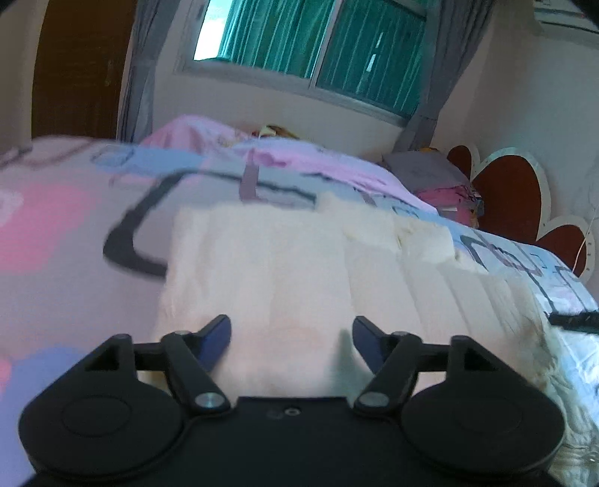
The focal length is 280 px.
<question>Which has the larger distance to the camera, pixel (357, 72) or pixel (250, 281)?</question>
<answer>I'd go with pixel (357, 72).</answer>
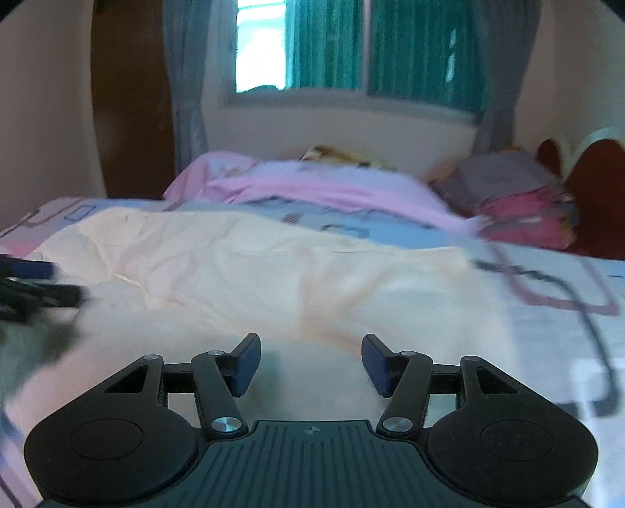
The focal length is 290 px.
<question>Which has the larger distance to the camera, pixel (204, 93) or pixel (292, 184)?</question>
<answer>I'd go with pixel (204, 93).</answer>
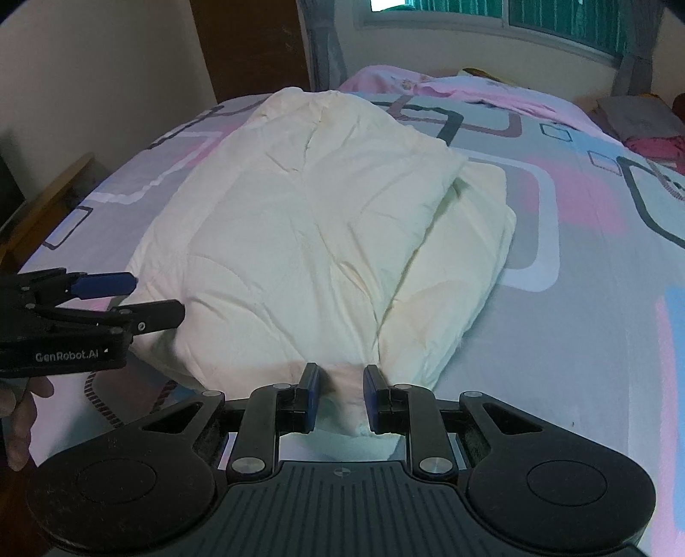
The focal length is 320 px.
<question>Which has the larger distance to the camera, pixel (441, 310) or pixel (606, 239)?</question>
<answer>I'd go with pixel (606, 239).</answer>
